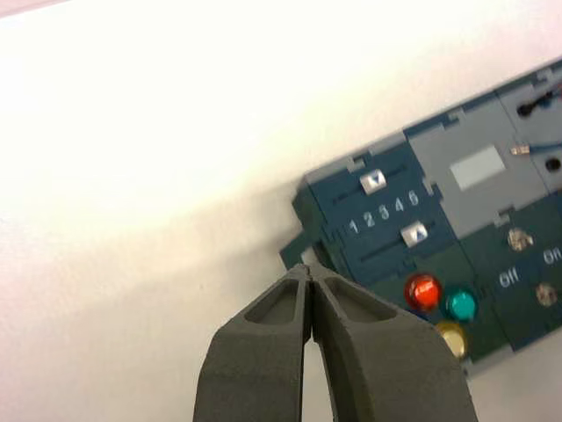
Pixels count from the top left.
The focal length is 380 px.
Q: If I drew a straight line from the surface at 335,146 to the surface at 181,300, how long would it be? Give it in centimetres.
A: 23.5 centimetres
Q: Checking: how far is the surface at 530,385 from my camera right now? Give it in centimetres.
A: 40.8 centimetres
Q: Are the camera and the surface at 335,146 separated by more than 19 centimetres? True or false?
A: true
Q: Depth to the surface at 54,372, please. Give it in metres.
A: 0.380 metres
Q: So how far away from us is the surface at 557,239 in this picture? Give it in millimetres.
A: 339 millimetres
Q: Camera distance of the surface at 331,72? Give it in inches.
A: 17.1 inches
